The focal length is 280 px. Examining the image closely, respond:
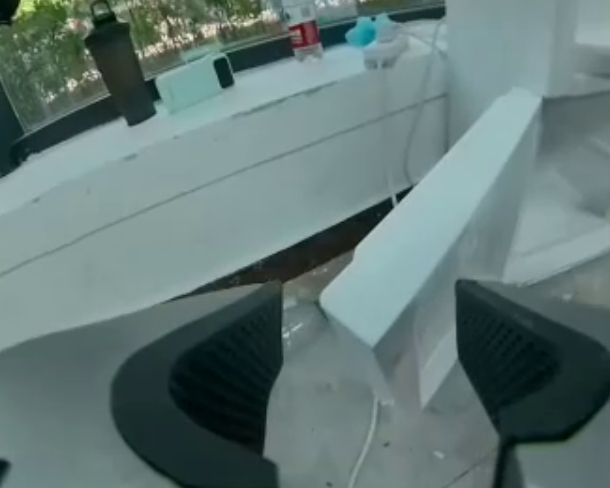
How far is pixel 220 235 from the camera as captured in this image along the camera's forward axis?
527mm

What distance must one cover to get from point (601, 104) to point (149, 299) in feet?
2.959

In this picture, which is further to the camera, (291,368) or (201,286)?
(201,286)

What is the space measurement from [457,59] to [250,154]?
0.387 metres

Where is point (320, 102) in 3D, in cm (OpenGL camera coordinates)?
(1.8, 22.2, -41.2)

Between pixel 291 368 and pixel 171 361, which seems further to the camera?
pixel 291 368

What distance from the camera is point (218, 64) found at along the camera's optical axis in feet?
1.564

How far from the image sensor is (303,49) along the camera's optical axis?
514 mm

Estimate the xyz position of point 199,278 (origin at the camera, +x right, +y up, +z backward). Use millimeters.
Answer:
(-203, -72, -576)

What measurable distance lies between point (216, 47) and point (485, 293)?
729 mm

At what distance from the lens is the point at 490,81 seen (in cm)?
28.5

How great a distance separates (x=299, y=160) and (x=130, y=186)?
273 mm

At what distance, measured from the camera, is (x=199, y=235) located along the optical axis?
20.22 inches

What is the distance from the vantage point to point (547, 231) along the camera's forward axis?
0.445 m

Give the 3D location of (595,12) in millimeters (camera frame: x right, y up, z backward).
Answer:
(286, 211, -121)

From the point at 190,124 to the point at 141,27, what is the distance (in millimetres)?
375

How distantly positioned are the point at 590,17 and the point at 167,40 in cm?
78.7

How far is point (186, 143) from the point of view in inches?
15.84

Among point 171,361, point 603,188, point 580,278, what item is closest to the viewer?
point 171,361

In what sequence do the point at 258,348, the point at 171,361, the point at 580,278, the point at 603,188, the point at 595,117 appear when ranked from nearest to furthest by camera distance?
the point at 171,361 < the point at 258,348 < the point at 595,117 < the point at 603,188 < the point at 580,278

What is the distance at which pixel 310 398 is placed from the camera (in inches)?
18.96

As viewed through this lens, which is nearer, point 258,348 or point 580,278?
point 258,348

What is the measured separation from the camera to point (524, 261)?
44.0cm
